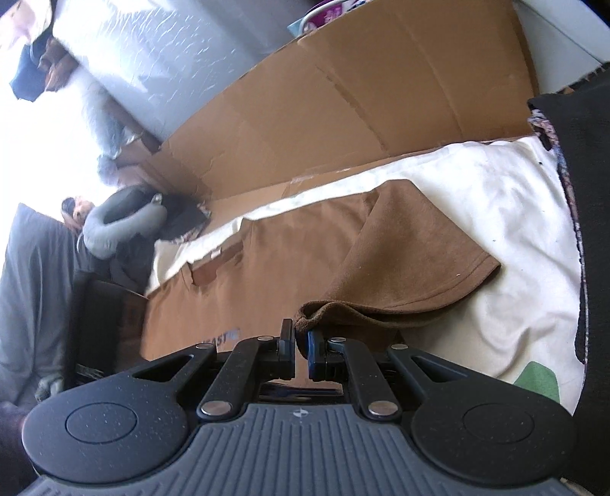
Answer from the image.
A straight line from the white sheet at 477,198 to the brown cotton T-shirt at 313,244 would be 200 mm long.
Of the cream cloth at 496,214 and the brown cotton T-shirt at 313,244, the one with the larger depth is the brown cotton T-shirt.
From where the picture was taken, the white sheet at 477,198 is about 236 mm away.
